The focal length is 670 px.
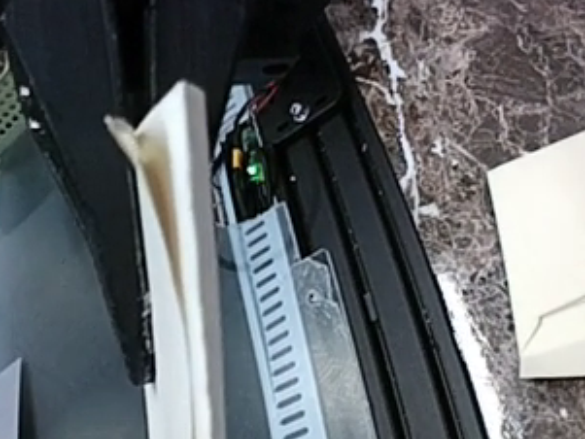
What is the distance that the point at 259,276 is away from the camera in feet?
1.479

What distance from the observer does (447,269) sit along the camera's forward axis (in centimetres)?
37.3

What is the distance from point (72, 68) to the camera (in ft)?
0.383

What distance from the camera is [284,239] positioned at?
0.450 meters

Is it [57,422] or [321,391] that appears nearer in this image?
[321,391]

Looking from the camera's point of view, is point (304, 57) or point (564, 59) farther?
point (304, 57)

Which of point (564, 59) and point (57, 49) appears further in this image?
point (564, 59)

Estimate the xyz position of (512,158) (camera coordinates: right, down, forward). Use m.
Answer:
(0.128, -0.034, 0.373)

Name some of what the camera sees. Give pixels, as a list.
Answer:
- envelope (189, 379)

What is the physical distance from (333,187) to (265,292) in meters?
0.083

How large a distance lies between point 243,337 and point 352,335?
0.270ft

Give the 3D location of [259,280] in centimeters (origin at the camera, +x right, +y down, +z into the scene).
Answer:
(-2.2, 4.1, 45.0)

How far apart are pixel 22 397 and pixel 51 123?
0.523m

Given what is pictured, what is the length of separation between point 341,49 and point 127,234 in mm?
401

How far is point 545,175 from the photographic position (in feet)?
1.161

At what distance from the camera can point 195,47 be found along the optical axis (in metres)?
0.121

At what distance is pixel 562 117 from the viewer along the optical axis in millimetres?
360

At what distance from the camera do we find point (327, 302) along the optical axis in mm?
407
